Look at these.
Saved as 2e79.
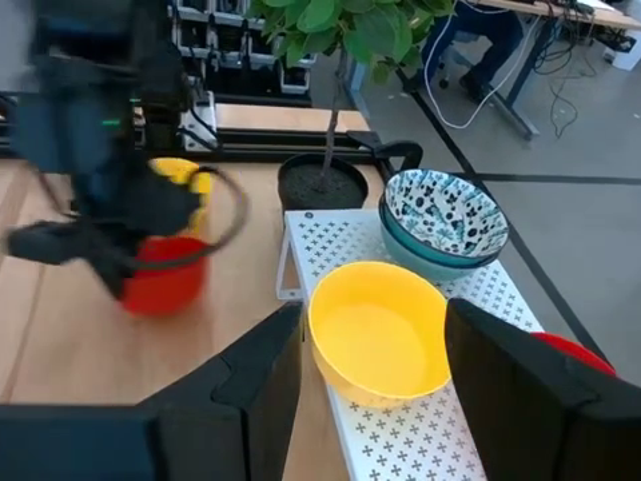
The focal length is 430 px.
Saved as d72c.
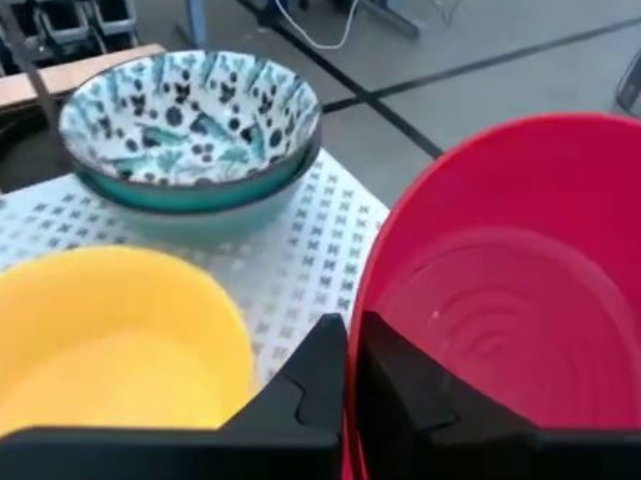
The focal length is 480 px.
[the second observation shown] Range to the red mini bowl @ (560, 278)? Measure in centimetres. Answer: It's about 15.2 centimeters away.
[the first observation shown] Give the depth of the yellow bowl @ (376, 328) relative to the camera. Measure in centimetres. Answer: Close to 36.6 centimeters.
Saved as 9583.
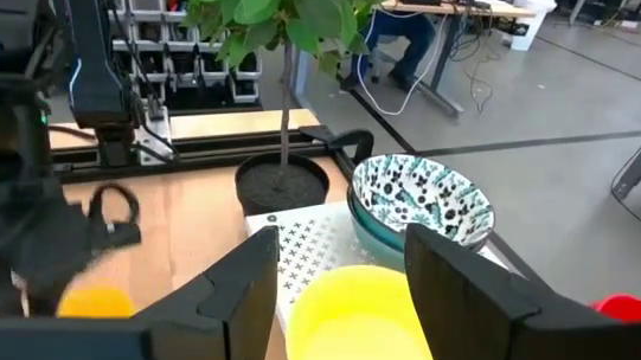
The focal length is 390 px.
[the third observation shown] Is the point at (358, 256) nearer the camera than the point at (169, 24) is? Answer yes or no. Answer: yes
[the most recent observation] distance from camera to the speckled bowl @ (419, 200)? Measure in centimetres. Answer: Roughly 37.6 centimeters from the viewpoint.
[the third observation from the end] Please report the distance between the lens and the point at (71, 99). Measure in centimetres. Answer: Its depth is about 29.0 centimeters.
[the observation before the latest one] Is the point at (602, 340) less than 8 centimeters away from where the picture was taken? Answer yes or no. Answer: no
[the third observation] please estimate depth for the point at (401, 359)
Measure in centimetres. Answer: The depth is 27.4 centimeters.
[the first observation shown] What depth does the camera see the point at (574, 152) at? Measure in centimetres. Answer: Around 281.1 centimeters.
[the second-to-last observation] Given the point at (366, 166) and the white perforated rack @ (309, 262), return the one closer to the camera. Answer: the white perforated rack @ (309, 262)
